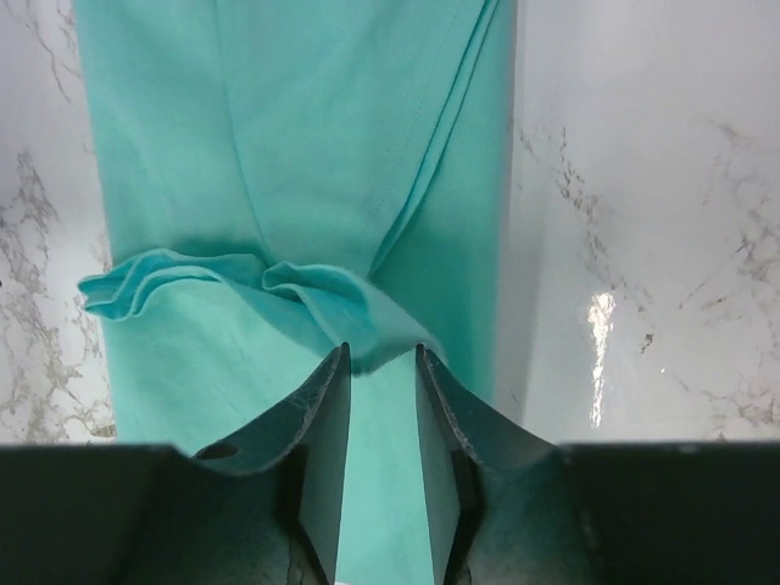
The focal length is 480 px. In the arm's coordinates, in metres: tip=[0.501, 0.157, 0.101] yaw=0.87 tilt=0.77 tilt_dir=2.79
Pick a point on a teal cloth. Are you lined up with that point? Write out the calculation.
Teal cloth: pixel (301, 155)
Where the gripper would land, going straight down: (433, 315)
Error right in the image ≈ -0.062 m
Error up in the image ≈ 0.073 m
Image right, in the arm's axes = (cos(yaw), sin(yaw)) = (cos(0.87), sin(0.87)) = (0.645, 0.764)
Image up, in the arm's axes = (-sin(yaw), cos(yaw)) = (-0.764, 0.645)
Move = error right × image right + error up × image up = -0.062 × (0.645, 0.764) + 0.073 × (-0.764, 0.645) = (-0.096, 0.000) m
Target = tip + move = (0.501, 0.157) + (-0.096, 0.000) = (0.405, 0.157) m
Distance to move = √((-0.096)² + 0.000²) = 0.096 m
Lined up (within 0.02 m)? 0.096 ≥ 0.02, so no
